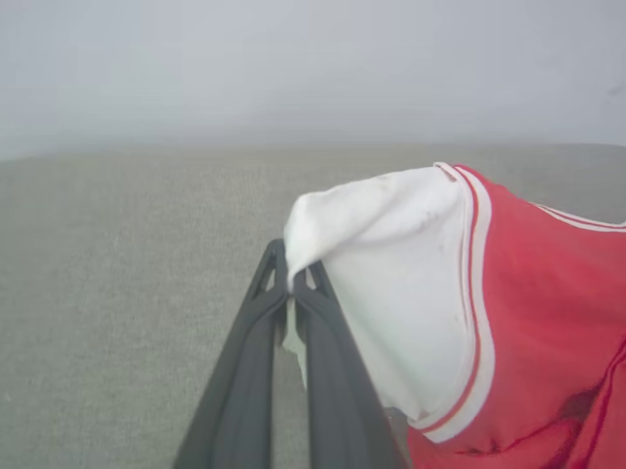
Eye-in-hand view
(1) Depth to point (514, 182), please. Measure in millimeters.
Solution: 407mm.
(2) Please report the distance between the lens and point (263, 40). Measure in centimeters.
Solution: 44.7cm.
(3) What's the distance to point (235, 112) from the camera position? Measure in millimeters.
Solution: 528mm.
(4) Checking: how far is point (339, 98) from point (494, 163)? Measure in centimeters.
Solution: 26.6cm.
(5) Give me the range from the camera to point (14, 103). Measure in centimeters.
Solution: 44.9cm.
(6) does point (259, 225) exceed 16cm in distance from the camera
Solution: Yes.
